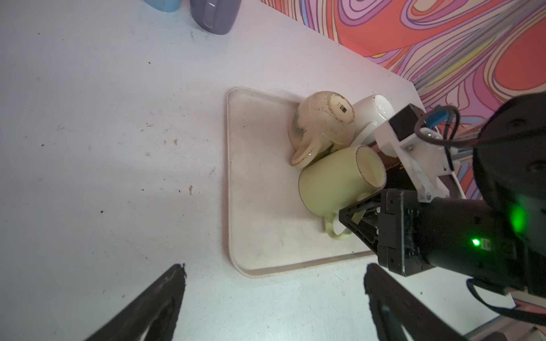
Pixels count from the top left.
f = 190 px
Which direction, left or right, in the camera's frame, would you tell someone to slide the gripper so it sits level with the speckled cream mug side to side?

right

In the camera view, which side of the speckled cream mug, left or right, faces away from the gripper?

right

